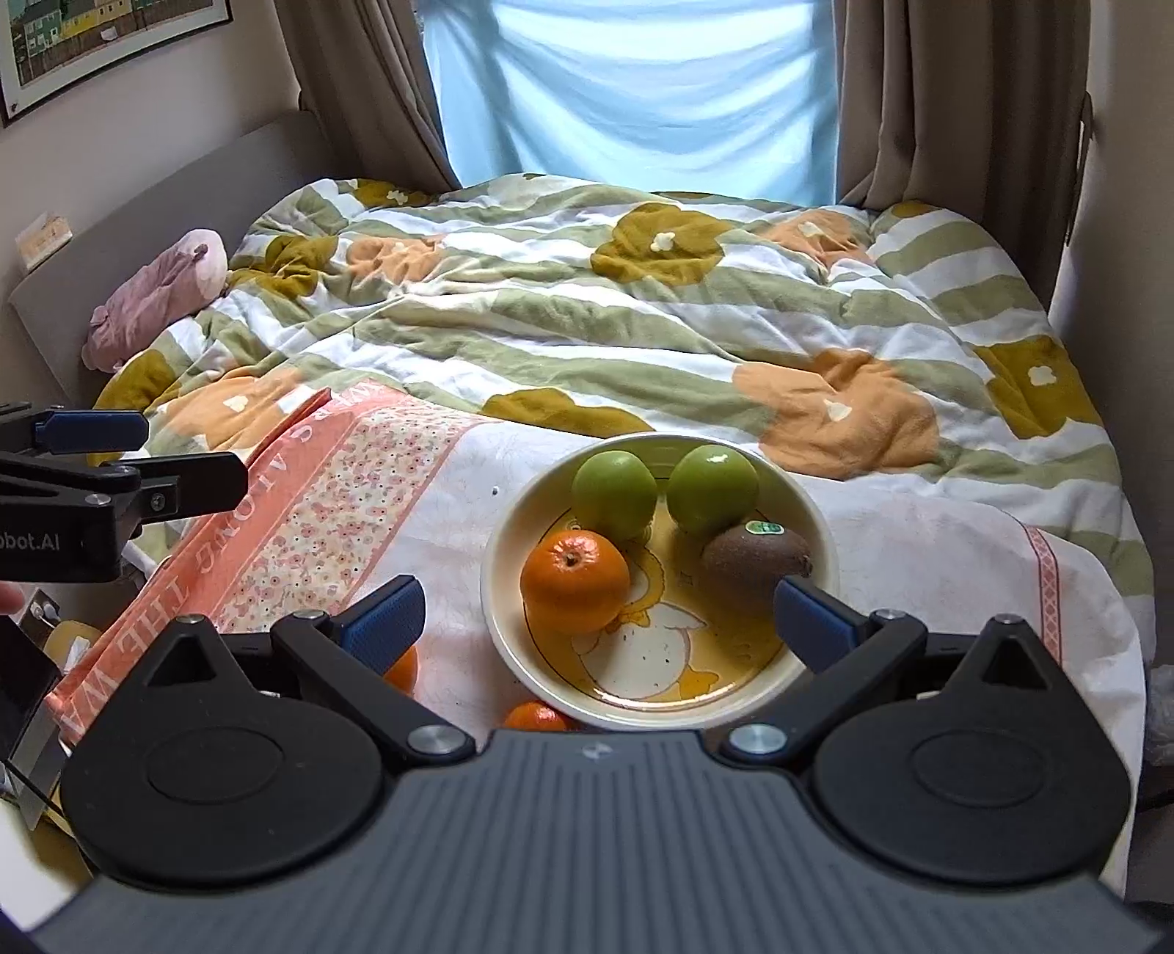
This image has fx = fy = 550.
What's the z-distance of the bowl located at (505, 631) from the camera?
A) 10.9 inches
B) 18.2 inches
A)
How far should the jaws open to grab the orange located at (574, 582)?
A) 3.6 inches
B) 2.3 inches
B)
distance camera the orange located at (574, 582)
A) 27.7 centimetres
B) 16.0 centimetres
A)
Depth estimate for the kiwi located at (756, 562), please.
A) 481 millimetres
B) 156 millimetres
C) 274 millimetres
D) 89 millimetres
C)
